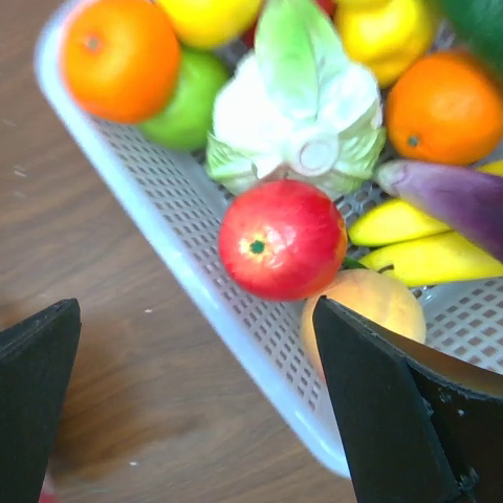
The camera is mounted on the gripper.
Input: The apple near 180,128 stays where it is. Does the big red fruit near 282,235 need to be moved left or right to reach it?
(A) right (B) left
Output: B
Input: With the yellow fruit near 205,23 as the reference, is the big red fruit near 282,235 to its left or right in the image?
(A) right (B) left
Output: A
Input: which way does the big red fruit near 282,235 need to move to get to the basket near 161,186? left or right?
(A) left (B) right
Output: A
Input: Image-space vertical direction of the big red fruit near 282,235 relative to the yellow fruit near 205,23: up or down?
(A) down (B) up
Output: A
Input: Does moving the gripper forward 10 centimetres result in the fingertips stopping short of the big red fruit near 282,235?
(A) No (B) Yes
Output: A
